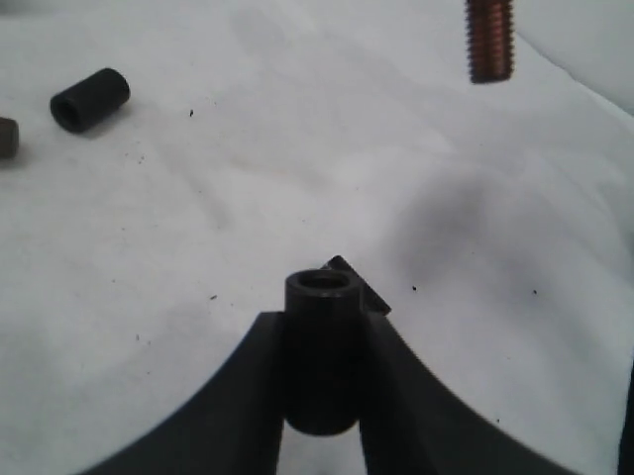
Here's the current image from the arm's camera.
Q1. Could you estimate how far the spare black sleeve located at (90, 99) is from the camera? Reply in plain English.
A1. The spare black sleeve located at (90, 99) sits about 0.216 m away.

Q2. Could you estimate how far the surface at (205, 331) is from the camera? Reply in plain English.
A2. The surface at (205, 331) sits about 0.185 m away.

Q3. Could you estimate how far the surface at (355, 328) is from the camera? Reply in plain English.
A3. The surface at (355, 328) sits about 0.108 m away.

